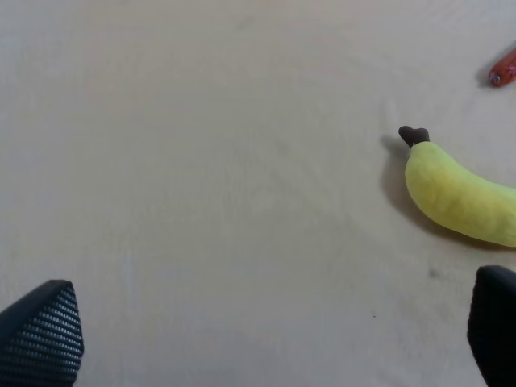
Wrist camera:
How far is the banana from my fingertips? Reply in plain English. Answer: I'd put it at 12.4 inches.
